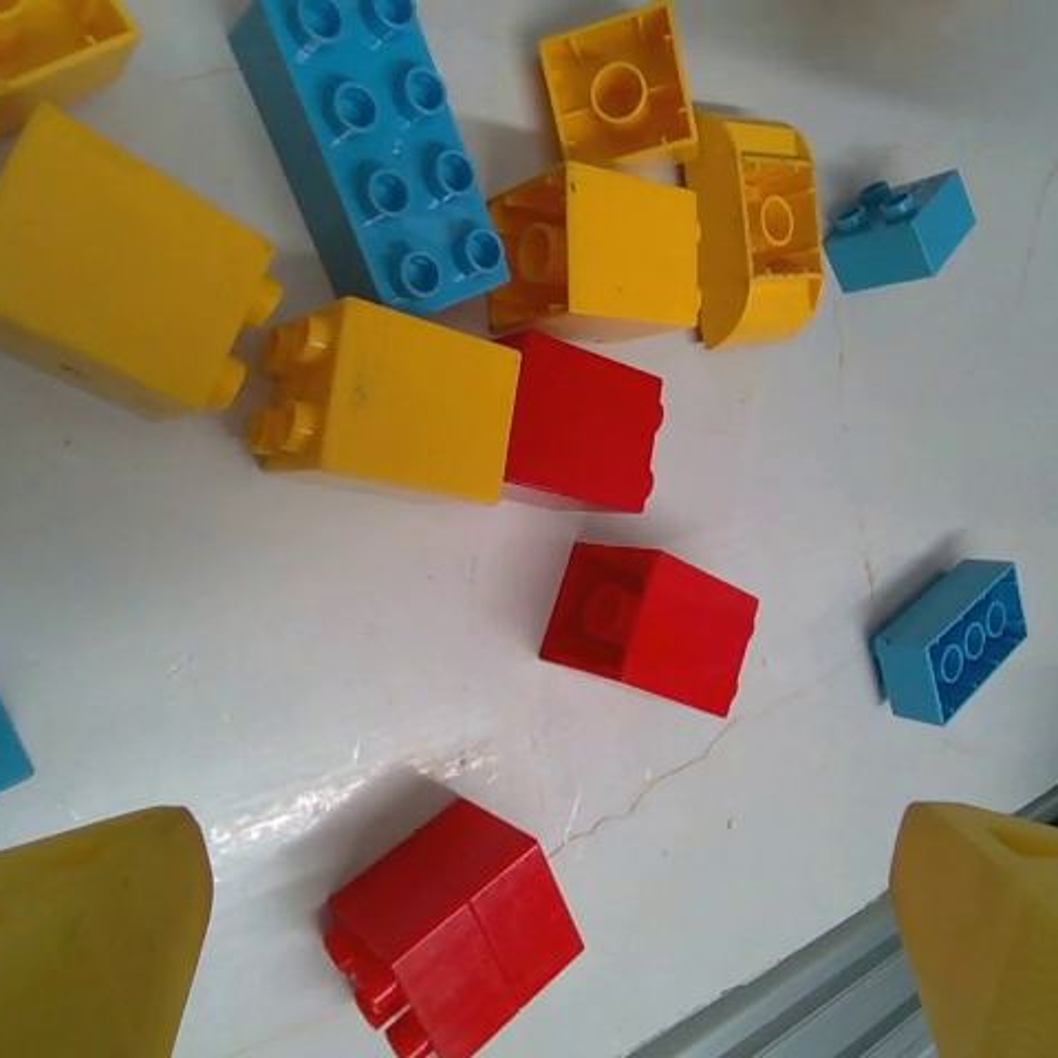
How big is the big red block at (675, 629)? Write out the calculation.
True span ~ 4.8 cm
Opposite edges: (561, 592), (745, 652)
Apparent span = sqrt((745 - 561)**2 + (652 - 592)**2) = 194 px
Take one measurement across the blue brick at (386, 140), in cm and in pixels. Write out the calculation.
True span ~ 3.6 cm
Opposite edges: (287, 177), (453, 116)
Apparent span = sqrt((453 - 287)**2 + (177 - 116)**2) = 177 px
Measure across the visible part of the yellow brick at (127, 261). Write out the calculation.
True span ~ 3.7 cm
Opposite edges: (68, 380), (169, 179)
Apparent span = sqrt((169 - 68)**2 + (380 - 179)**2) = 225 px
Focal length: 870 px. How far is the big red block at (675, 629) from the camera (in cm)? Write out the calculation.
Depth = focal length * true span / apparent span = 870 * 4.8 / 194 = 21.5 cm
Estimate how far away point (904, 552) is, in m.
0.313
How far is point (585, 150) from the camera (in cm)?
21.0
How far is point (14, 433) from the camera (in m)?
0.150
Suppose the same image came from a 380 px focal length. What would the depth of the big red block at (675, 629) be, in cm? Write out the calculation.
Depth = focal length * true span / apparent span = 380 * 4.8 / 194 = 9.4 cm
